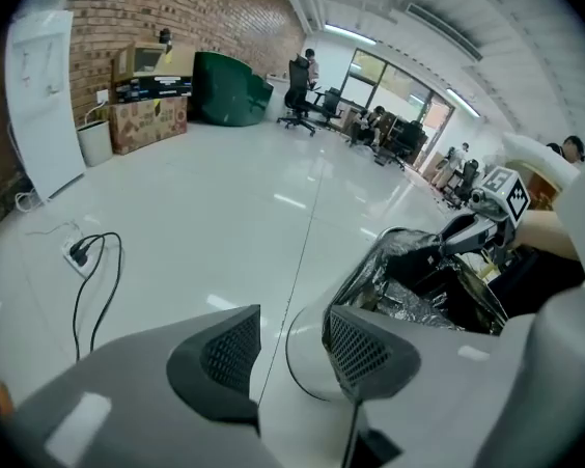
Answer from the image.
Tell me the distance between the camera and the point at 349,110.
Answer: 3.54 m
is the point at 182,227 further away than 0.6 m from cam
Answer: no
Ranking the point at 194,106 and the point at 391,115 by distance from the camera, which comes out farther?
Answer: the point at 391,115
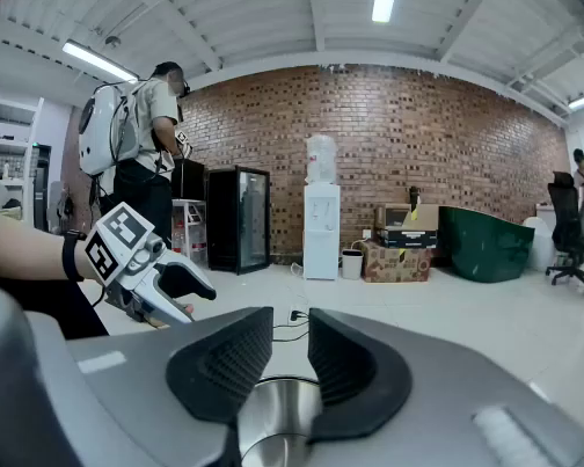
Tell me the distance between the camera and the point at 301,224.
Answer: 1.96 m
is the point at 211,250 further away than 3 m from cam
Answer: no
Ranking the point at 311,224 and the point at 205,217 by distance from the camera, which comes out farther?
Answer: the point at 205,217
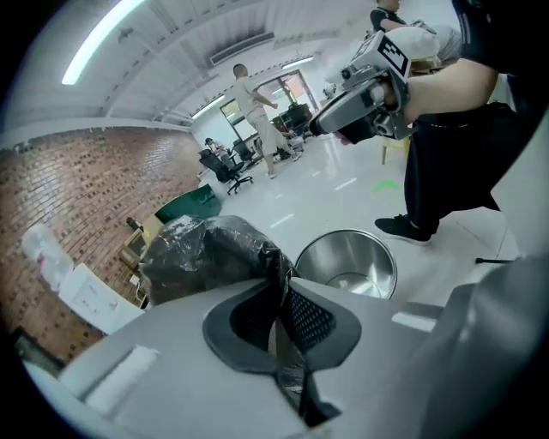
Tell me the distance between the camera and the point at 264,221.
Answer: 1.23 m
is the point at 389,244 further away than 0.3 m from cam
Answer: yes
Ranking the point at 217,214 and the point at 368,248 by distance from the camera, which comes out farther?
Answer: the point at 217,214
